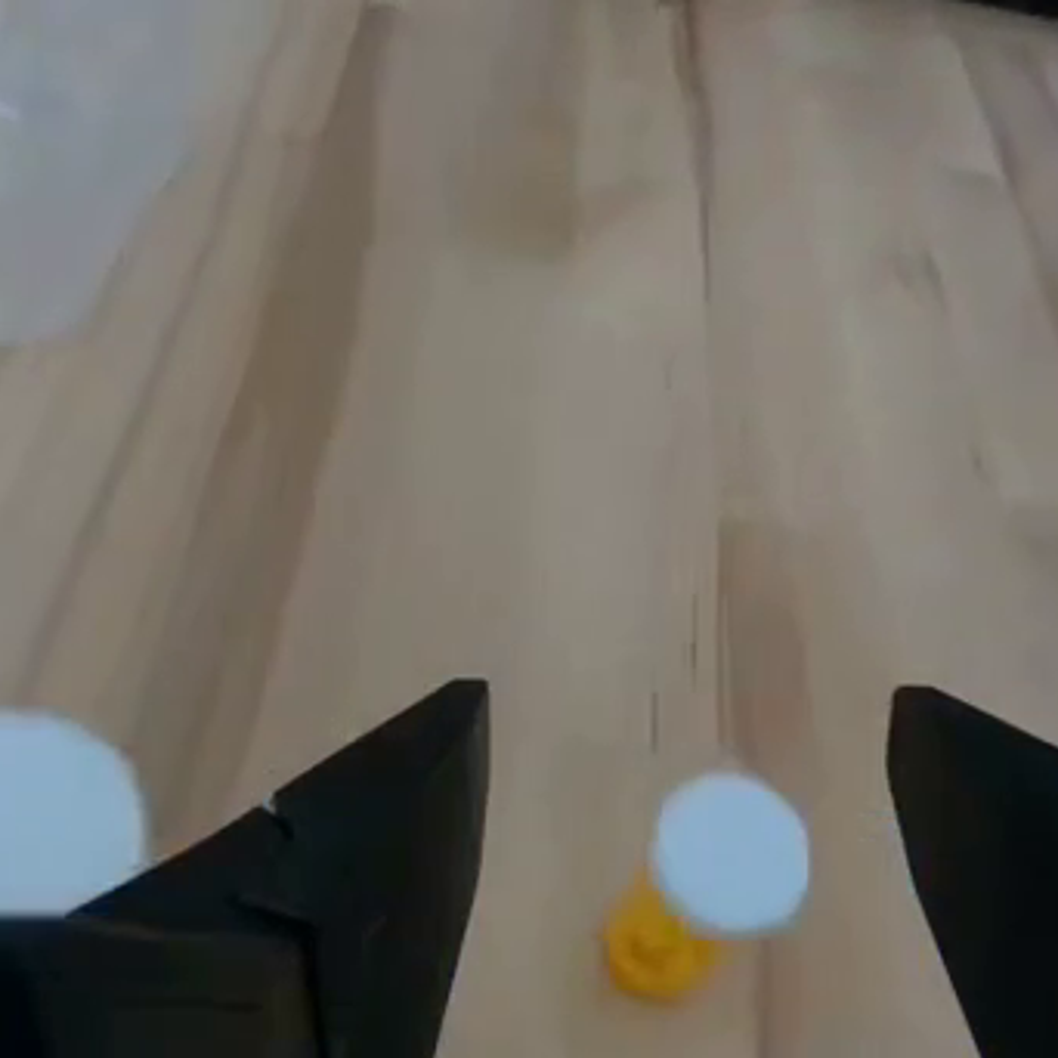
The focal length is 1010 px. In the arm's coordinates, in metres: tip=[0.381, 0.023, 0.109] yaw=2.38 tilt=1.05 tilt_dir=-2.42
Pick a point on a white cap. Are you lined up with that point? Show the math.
White cap: pixel (728, 849)
Spot straight below the gripper: (573, 1039)
Gap right in the image ≈ 0.018 m
Gap up in the image ≈ 0.016 m
Image right, in the arm's axes = (cos(yaw), sin(yaw)) = (cos(2.38), sin(2.38)) = (-0.724, 0.690)
Image up, in the arm's axes = (-sin(yaw), cos(yaw)) = (-0.690, -0.724)
Move = gap right * image right + gap up * image up = 0.018 * (-0.724, 0.690) + 0.016 * (-0.690, -0.724) = (-0.024, 0.001) m
New position = tip + move = (0.381, 0.023) + (-0.024, 0.001) = (0.357, 0.024) m
Distance to move = sqrt((-0.024)^2 + 0.001^2) = 0.024 m
Lined up (within 0.02 m)? 0.024 >= 0.02, so no
